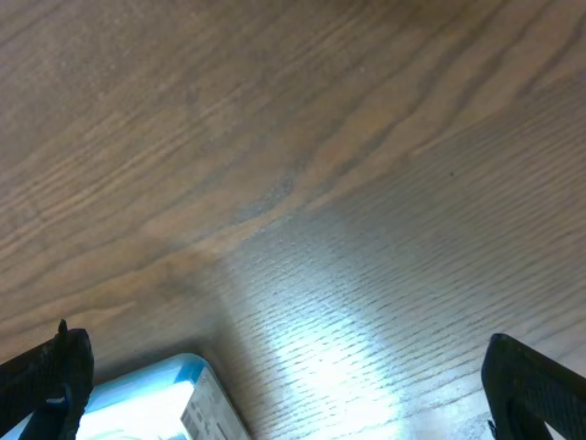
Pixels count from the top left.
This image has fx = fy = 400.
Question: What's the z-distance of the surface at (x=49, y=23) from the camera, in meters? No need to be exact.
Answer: It's about 0.25 meters away.

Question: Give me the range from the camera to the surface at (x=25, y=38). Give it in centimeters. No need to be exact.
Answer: Around 26 centimeters.

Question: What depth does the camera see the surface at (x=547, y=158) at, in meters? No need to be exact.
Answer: Depth: 0.24 meters.

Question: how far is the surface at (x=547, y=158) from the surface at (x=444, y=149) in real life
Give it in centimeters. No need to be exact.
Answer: 6 centimeters or so.

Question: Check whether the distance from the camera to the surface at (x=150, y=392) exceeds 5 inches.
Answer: Yes.

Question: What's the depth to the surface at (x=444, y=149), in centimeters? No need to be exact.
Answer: 24 centimeters.

